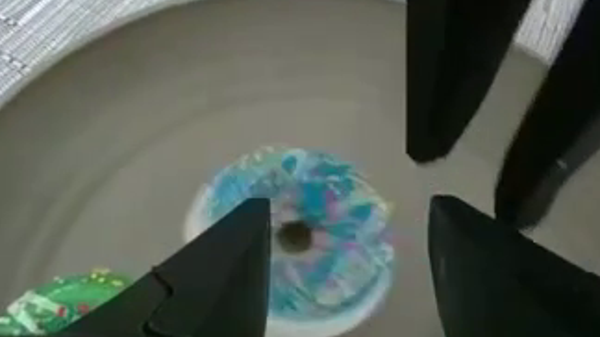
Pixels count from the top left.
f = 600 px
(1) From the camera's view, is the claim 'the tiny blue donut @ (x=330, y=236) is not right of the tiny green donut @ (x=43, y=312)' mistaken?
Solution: yes
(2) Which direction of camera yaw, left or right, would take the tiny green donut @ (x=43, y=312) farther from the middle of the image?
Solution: right
